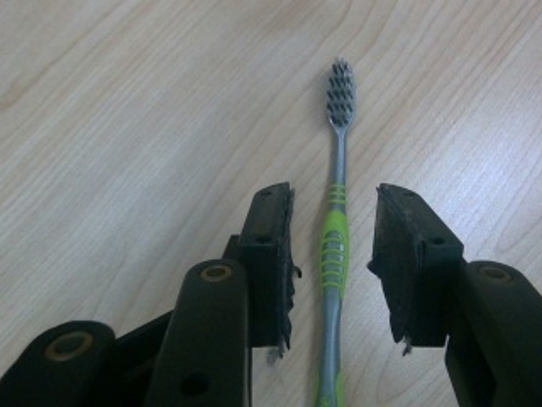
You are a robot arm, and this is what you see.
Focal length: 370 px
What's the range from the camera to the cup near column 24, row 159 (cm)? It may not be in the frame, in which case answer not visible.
not visible

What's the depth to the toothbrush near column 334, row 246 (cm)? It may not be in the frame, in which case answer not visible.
15.9 centimetres

